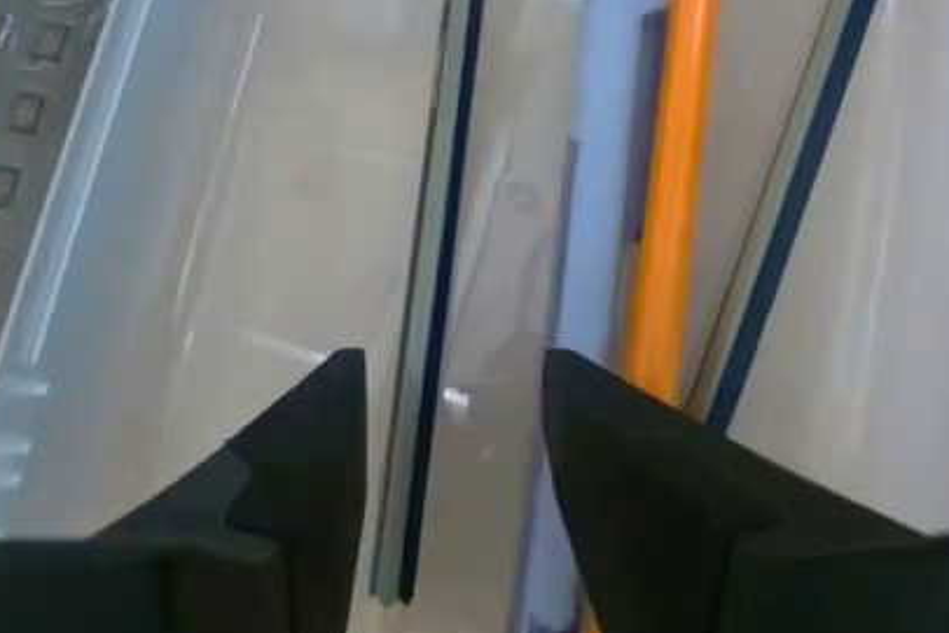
In pixel coordinates, is x of the dark pencil at pixel 445,178 minus x of the silvery pen at pixel 599,155 positive or negative?
Negative.
With x growing to the right, is centre_x minus the orange pencil at pixel 681,85's x less than zero?
Yes.
Wiping the photo from its right edge toward its left edge, which gets reached sooner, the dark pencil at pixel 445,178 or the orange pencil at pixel 681,85?
The orange pencil.
